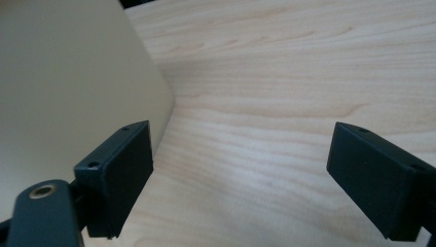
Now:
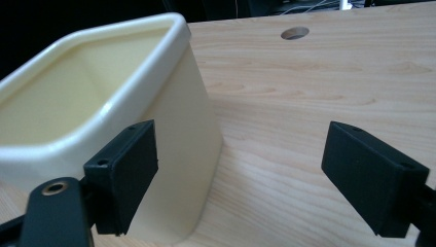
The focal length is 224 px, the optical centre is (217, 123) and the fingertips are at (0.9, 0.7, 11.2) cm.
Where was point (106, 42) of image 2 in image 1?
out of view
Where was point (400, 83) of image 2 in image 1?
[381, 5]
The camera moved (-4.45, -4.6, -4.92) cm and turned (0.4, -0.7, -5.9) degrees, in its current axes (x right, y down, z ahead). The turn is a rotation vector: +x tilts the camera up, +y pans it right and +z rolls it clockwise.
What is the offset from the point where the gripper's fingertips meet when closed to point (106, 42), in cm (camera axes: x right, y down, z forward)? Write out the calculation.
Same point in image 1: out of view, so can't triangulate
Estimated depth ≈ 23.6 cm
Right of the camera = (x − centre x) × depth ÷ focal length = (106 − 217) × 23.6 ÷ 224 = -11.7 cm
Down from the camera = (y − centre y) × depth ÷ focal length = (42 − 123) × 23.6 ÷ 224 = -8.5 cm
Offset = (right, down, depth) − fingertips = (-11.7, -8.5, 23.6) − (0.9, 0.7, 11.2) = (-12.6, -9.2, 12.4) cm
Between the fingers? no
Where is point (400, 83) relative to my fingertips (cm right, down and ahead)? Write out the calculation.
Same point in image 1: (381, 5)
Lens distortion: small
Corrected for the turn = (381, 5) rotated by (-0.4, 0.7, 5.9) degrees = (396, 24)
Parallax in y = 24 − 83 = -59 px
Pixels from centre = 24 − 123 = -99 px
Depth = (focal length × move down − pixels from centre × move ahead) ÷ parallax = (224 × (-4.6) − (-99) × (-4.92)) ÷ (-59) = (-1030.4 − 487.08) ÷ (-59) = -1517.48 ÷ (-59) = 25.7 cm
Right of the camera ≈ 21.2 cm
Down from the camera ≈ -4.6 cm
Offset = (right, down, depth) − fingertips = (21.2, -4.6, 25.7) − (0.9, 0.7, 11.2) = (20.3, -5.3, 14.5) cm
Between the fingers? no
